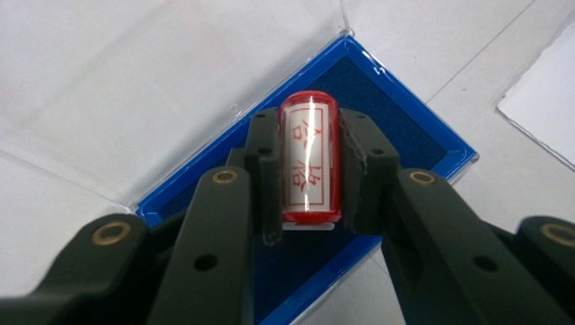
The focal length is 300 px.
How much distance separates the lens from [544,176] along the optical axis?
0.450ft

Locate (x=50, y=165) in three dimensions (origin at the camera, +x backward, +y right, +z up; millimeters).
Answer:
(-160, -130, -2)

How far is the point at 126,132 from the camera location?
0.525 feet

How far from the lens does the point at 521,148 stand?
141mm

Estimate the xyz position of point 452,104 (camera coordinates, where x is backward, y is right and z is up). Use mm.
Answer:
(-148, 83, 29)

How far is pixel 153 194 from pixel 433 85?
14.7 centimetres

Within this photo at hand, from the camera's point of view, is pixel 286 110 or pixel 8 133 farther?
pixel 8 133

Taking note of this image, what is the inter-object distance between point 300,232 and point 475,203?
84mm

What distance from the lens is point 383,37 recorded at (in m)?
0.16

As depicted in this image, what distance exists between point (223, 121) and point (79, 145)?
8.1cm

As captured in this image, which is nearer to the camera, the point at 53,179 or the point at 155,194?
the point at 155,194

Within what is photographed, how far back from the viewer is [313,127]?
10.5 cm

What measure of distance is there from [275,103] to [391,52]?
0.07m

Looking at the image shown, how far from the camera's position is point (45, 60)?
0.17 metres

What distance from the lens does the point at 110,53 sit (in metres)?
0.17

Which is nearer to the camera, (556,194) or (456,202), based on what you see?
(456,202)

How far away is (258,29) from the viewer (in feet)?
0.55

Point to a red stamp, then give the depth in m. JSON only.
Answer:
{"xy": [309, 160], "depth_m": 0.102}
